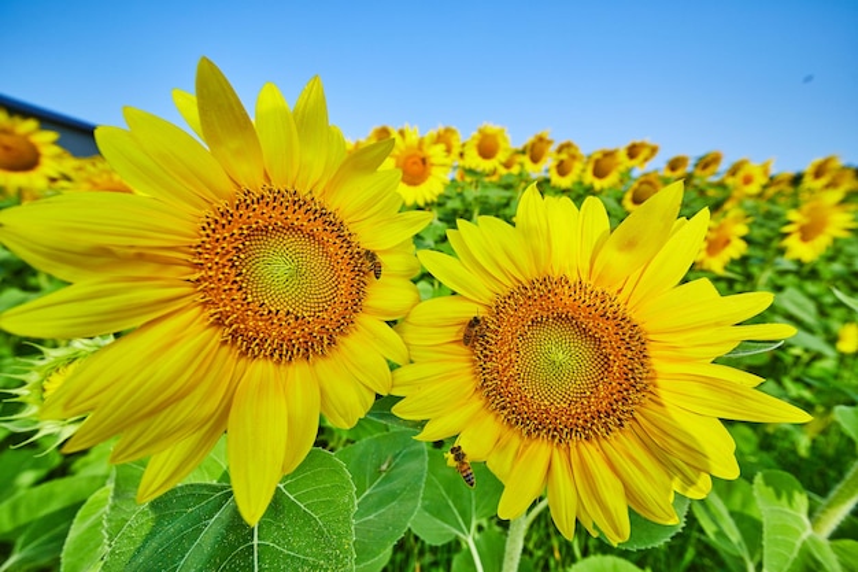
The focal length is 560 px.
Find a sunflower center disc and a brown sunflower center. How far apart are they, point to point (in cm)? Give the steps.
Sunflower center disc: at (280, 275), depth ≈ 19.2 cm
Brown sunflower center: at (561, 361), depth ≈ 21.2 cm
Gap across the image ≈ 10.7 cm
Depth gap = 21.2 − 19.2 = 2.0 cm
Distance = √(gap across the image² + depth gap²) = √(10.7² + 2.0²) = 10.9 cm
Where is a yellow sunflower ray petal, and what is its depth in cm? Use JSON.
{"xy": [729, 401], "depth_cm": 18.4}
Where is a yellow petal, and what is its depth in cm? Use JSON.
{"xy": [256, 438], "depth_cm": 16.8}
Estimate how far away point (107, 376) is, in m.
0.152
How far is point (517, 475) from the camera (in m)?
0.191
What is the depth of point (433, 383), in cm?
19.4
